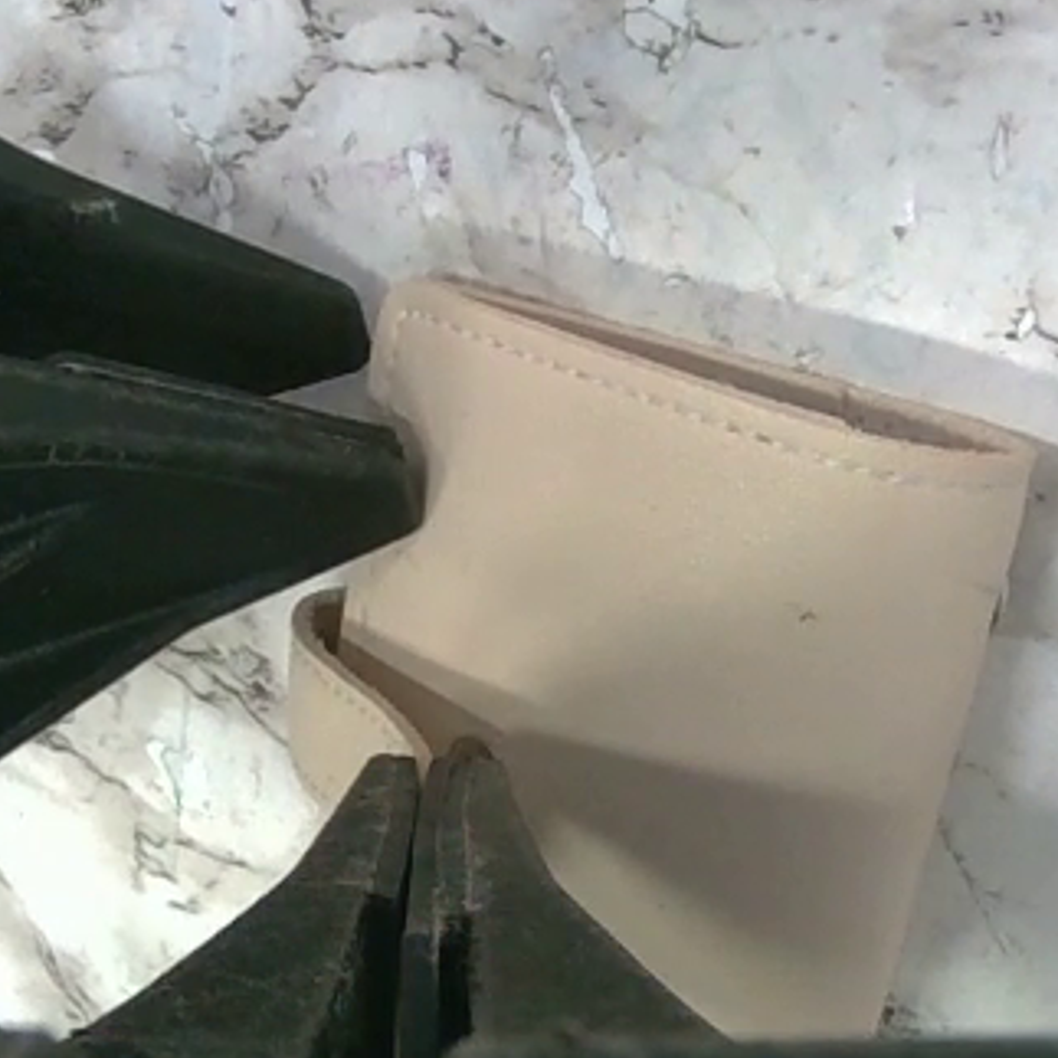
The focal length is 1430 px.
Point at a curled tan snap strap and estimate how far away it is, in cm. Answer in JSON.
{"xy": [676, 604], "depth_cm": 14.4}
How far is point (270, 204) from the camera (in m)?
0.183
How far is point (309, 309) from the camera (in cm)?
16.6
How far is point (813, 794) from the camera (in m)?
0.143
